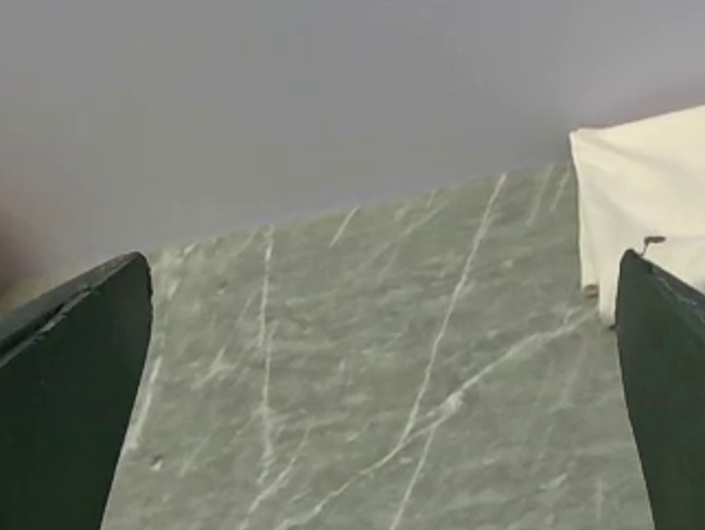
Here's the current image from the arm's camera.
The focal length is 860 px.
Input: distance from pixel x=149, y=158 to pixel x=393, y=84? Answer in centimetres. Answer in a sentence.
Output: The segment joining pixel x=149, y=158 and pixel x=393, y=84 has a length of 26.1cm.
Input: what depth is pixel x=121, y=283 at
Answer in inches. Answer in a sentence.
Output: Pixel x=121, y=283 has a depth from the camera of 5.5in.
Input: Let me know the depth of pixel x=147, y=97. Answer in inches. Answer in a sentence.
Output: The range from the camera to pixel x=147, y=97 is 32.2in.
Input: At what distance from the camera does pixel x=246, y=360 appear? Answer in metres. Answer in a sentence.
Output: From the lens, pixel x=246, y=360 is about 0.737m away.
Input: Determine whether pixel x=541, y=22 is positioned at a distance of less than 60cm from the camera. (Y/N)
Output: N.
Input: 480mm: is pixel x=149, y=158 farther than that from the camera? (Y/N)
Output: Y.
